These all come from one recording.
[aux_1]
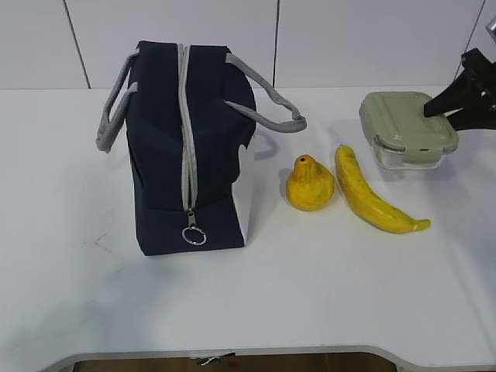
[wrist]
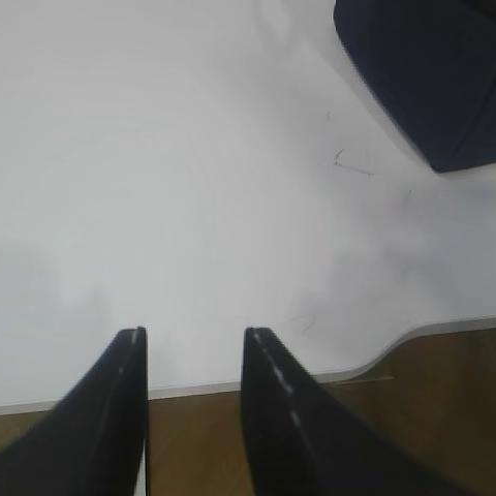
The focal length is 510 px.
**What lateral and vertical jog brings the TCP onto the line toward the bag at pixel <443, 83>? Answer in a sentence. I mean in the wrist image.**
For a straight-on approach to the bag at pixel <443, 83>, shift the end effector 15.6 cm right and 4.7 cm up.

